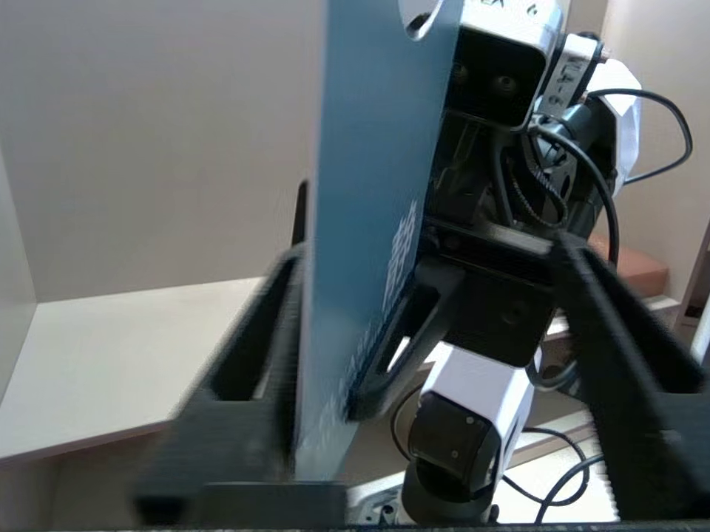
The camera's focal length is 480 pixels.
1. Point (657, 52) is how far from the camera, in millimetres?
roughly 1204 millimetres
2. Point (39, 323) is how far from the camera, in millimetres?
roughly 960 millimetres
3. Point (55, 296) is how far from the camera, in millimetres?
roughly 1033 millimetres
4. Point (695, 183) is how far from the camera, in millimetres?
roughly 1157 millimetres
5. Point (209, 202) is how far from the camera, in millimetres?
roughly 1077 millimetres
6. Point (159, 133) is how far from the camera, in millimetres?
roughly 993 millimetres
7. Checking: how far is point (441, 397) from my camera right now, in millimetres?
roughly 395 millimetres
